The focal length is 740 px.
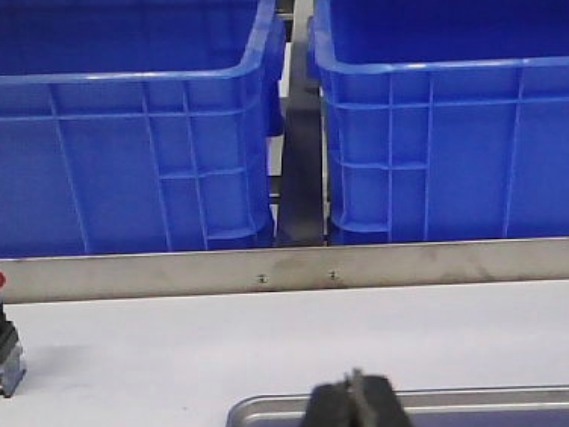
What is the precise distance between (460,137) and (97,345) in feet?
0.978

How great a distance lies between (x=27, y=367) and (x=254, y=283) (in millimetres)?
175

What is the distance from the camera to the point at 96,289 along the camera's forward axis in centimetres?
60.3

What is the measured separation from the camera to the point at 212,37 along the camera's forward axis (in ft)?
2.670

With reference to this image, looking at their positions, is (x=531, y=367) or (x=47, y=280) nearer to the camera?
(x=531, y=367)

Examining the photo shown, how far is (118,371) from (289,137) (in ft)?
1.139

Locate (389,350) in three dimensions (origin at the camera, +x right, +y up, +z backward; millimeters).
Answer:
(71, -93, -498)

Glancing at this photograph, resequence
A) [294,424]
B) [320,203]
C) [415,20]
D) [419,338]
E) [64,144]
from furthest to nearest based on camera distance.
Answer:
1. [415,20]
2. [320,203]
3. [64,144]
4. [419,338]
5. [294,424]

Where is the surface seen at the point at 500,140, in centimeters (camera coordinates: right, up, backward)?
(15.7, 5.4, -53.6)

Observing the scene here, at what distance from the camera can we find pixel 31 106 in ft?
1.774

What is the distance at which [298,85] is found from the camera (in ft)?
3.017

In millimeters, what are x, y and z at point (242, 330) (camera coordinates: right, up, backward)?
(-30, -84, -537)

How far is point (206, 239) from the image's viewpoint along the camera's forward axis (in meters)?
0.591

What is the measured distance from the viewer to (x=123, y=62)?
2.723ft

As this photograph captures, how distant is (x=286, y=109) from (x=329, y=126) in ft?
0.936

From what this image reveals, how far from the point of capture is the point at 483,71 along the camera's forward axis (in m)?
0.509

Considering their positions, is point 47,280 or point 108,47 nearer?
point 47,280

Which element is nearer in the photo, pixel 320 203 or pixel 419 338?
pixel 419 338

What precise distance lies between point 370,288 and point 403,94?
156 millimetres

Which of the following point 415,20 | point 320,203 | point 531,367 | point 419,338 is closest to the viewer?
point 531,367

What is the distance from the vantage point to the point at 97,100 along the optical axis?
1.757 feet

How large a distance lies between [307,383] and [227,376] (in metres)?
0.054

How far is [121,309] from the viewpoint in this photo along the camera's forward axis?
579 mm
